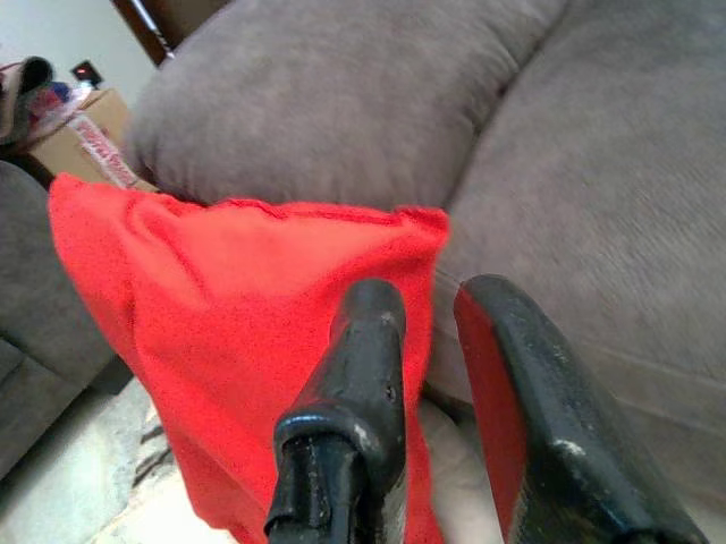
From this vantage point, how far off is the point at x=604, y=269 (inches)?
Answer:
10.7 inches
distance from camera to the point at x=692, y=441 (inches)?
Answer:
11.4 inches
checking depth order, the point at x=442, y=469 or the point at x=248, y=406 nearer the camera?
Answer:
The point at x=248, y=406
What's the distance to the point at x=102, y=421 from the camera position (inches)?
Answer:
35.5 inches
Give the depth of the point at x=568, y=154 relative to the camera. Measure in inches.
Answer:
12.3 inches
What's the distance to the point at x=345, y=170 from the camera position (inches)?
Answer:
11.3 inches
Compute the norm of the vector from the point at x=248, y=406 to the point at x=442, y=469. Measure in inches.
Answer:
11.8 inches
